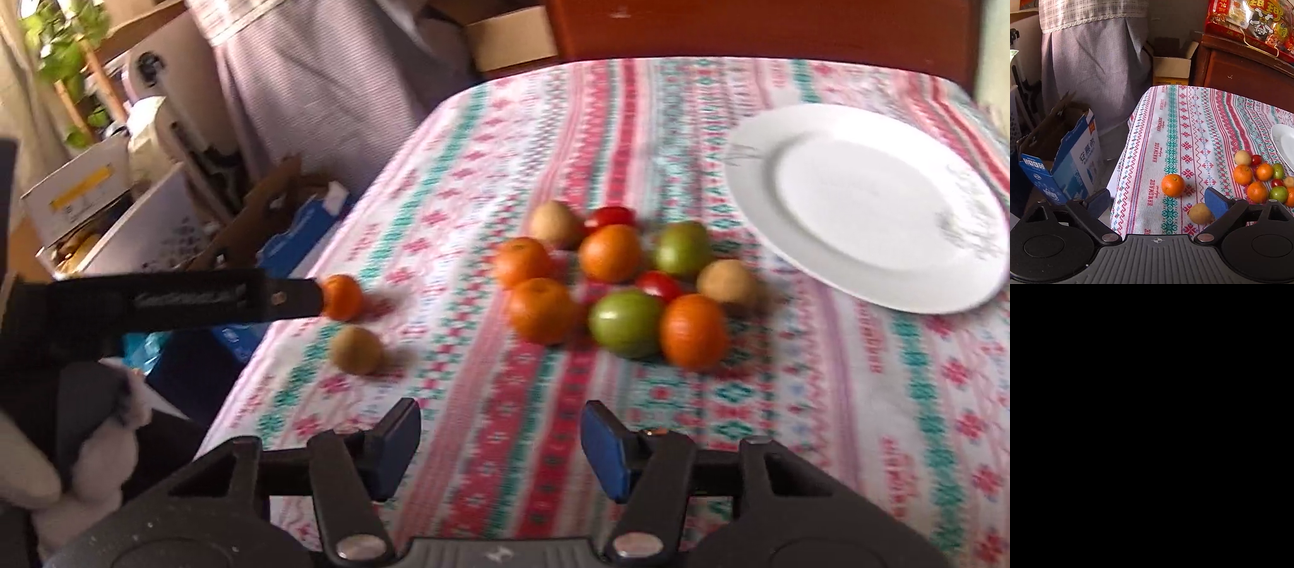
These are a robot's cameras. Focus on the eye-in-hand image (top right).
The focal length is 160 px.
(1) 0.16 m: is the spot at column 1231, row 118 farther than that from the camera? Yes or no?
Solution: yes
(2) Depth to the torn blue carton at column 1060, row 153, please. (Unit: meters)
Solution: 0.325
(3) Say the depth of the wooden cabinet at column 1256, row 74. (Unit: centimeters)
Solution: 35.2
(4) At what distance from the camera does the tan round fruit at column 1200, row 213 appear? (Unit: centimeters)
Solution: 16.2
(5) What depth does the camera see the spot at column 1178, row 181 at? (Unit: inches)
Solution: 7.4
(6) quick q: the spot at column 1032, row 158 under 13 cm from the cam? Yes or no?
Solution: no
